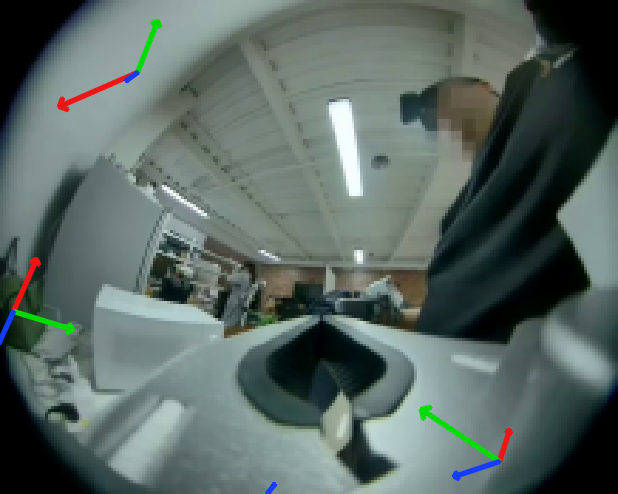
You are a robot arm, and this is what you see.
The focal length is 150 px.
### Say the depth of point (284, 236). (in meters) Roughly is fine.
4.0m

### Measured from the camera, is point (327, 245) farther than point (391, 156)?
Yes

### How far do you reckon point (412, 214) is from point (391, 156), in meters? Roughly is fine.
1.4m

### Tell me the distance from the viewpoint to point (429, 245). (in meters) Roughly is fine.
3.4m

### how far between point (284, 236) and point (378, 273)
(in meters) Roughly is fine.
3.0m

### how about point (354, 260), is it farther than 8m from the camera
No

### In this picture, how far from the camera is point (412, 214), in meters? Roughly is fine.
2.5m

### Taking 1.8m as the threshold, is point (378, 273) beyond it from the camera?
Yes

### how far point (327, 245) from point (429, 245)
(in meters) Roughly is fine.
2.9m

